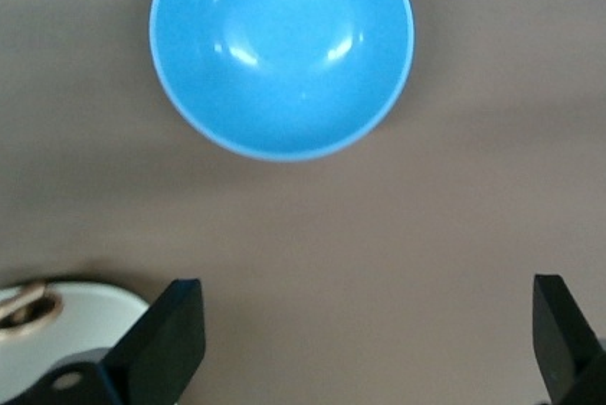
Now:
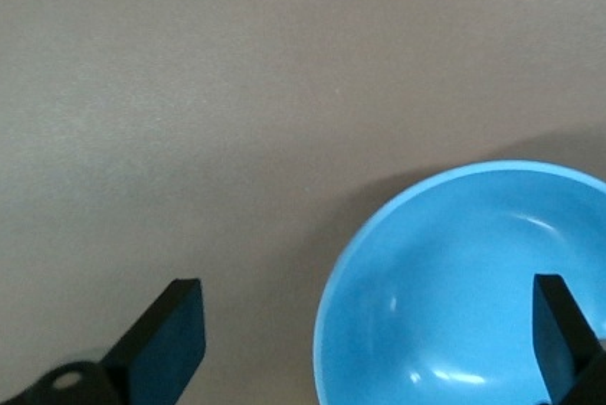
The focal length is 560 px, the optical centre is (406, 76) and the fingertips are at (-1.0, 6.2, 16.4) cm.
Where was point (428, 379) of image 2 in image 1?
[226, 52]
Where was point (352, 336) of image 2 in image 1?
[180, 4]
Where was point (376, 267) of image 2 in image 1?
out of view
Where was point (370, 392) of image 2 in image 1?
[185, 45]
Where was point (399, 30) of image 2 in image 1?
out of view
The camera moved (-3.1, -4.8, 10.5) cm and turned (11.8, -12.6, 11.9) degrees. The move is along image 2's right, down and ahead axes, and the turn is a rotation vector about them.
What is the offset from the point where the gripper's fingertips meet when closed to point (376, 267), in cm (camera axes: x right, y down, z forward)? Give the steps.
Same point in image 1: out of view, so can't triangulate
Depth by eye ≈ 20.7 cm
Right of the camera = (x − centre x) × depth / focal length = (376 − 406) × 20.7 / 560 = -1.1 cm
Down from the camera = (y − centre y) × depth / focal length = (267 − 76) × 20.7 / 560 = 7.1 cm
From the fingertips = (right, down, depth) − fingertips = (-1.1, 7.1, 20.7) − (-1.0, 6.2, 16.4) = (-0.1, 0.9, 4.3) cm
Between the fingers? no
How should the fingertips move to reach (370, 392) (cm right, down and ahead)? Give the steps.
Same point in image 1: (185, 45)
Lens distortion: small
Corrected for the turn = (185, 45) rotated by (-11.8, 12.6, -11.9) degrees = (325, 191)
Parallax in y = 191 − 392 = -201 px
Pixels from centre = 191 − 76 = 115 px
Depth = (focal length × move down − pixels from centre × move ahead) / parallax = (560 × (-4.8) − 115 × 10.5) / (-201) = (-2688 − 1207.5) / (-201) = -3895.5 / (-201) = 19.4 cm
Right of the camera = (x − centre x) × depth / focal length = (370 − 406) × 19.4 / 560 = -1.2 cm
Down from the camera = (y − centre y) × depth / focal length = (392 − 76) × 19.4 / 560 = 10.9 cm
From the fingertips = (right, down, depth) − fingertips = (-1.2, 10.9, 19.4) − (-1.0, 6.2, 16.4) = (-0.2, 4.7, 3.0) cm
Between the fingers? no
